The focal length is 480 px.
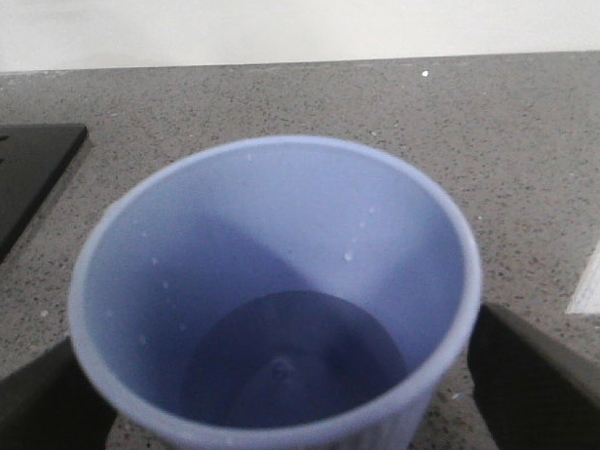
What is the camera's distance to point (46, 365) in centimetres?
8.7

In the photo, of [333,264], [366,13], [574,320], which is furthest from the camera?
[366,13]

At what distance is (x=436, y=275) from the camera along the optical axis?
11.4 cm

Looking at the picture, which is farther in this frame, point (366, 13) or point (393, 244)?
point (366, 13)

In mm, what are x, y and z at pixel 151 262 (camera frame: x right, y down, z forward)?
(-37, 9, 121)

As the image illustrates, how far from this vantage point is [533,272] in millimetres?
232

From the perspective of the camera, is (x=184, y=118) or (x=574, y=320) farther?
(x=184, y=118)

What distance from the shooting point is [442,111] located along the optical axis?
1.130 feet

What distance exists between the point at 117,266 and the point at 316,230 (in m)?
0.06

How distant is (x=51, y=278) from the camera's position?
24.7cm

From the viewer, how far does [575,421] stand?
0.231 ft

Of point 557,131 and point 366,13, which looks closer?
point 557,131

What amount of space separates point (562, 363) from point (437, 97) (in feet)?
1.00

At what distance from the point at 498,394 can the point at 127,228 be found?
8.8cm

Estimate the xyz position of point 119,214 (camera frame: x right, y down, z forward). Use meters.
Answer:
(-0.043, -0.002, 0.113)

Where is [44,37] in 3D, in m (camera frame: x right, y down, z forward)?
(-0.217, -0.159, 0.406)

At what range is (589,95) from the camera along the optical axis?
0.35 metres

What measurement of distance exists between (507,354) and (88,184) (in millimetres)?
279

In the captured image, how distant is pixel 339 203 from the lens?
0.14 metres

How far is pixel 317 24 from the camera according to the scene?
391mm

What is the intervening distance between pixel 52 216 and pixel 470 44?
1.131 feet

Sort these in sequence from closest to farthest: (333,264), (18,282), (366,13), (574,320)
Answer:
(333,264) < (574,320) < (18,282) < (366,13)
